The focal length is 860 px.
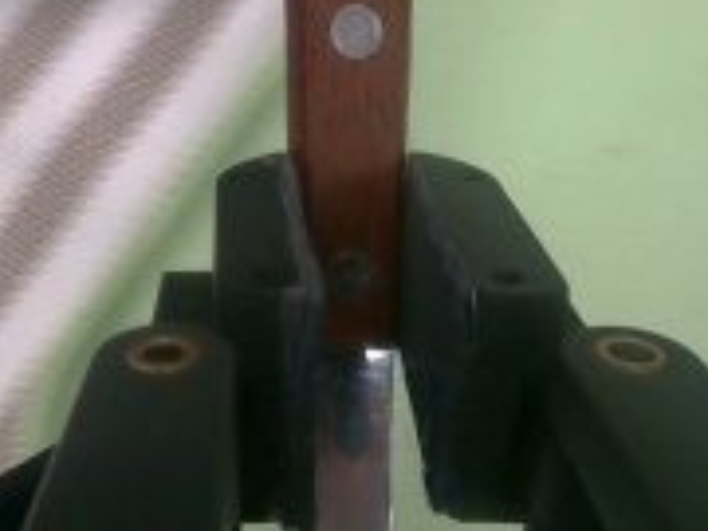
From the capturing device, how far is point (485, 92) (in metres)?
0.165

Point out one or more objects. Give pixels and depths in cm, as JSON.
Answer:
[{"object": "handle", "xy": [352, 76], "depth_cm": 9.7}, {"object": "steel blade", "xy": [336, 509], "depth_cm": 10.2}]

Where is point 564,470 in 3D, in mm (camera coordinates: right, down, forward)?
(19, 19, 80)

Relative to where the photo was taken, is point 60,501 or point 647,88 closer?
point 60,501

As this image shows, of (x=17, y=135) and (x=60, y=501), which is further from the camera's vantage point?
(x=17, y=135)

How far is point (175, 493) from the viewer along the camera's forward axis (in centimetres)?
6.1

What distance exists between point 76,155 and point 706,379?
0.128 metres

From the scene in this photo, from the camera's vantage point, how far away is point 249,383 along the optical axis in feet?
0.271

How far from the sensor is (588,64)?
167 millimetres

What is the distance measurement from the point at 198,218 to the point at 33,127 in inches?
1.55

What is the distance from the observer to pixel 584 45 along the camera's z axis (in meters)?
0.168

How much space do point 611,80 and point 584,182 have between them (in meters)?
0.020

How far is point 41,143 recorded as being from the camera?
167 millimetres

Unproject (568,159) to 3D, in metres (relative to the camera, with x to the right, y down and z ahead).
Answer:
(0.040, -0.020, 0.165)

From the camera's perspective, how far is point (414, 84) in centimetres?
16.5

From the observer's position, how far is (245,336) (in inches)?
3.22

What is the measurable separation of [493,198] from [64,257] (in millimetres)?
98

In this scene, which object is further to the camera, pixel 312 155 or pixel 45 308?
pixel 45 308
